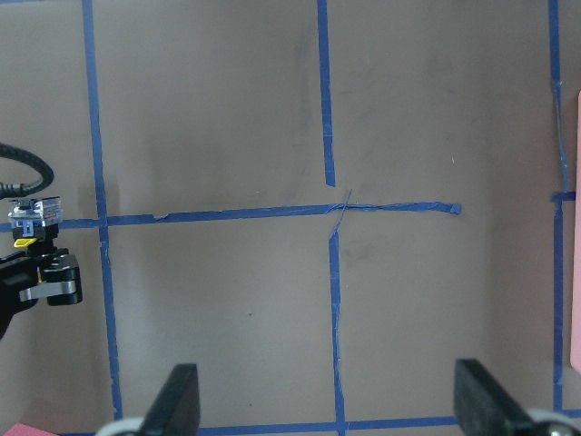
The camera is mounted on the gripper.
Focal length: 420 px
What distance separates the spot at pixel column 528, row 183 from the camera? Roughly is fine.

about 436 mm

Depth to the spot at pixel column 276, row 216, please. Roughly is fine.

about 443 mm

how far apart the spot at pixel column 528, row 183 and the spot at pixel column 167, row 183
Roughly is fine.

about 376 mm

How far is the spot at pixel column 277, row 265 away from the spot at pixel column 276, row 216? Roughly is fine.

about 52 mm

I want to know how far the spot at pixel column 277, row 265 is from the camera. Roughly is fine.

about 447 mm

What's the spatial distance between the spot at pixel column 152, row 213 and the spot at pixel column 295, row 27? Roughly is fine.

about 242 mm

